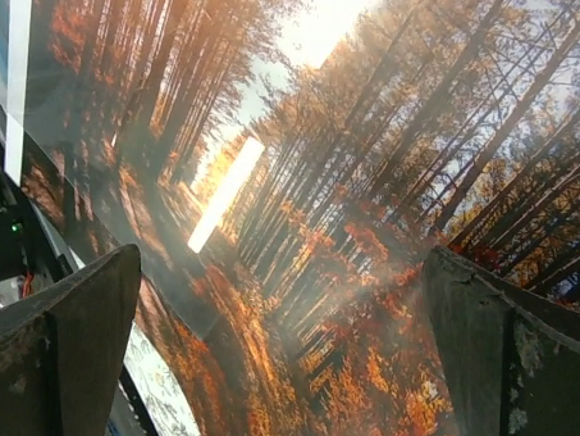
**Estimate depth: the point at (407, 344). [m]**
0.174 metres

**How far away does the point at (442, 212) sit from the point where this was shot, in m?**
0.149 metres

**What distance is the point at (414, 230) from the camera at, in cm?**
15.8 centimetres

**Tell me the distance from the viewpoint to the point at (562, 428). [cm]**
7.8 centimetres

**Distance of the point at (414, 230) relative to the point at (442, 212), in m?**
0.012 metres

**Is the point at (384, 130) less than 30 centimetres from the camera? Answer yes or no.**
yes

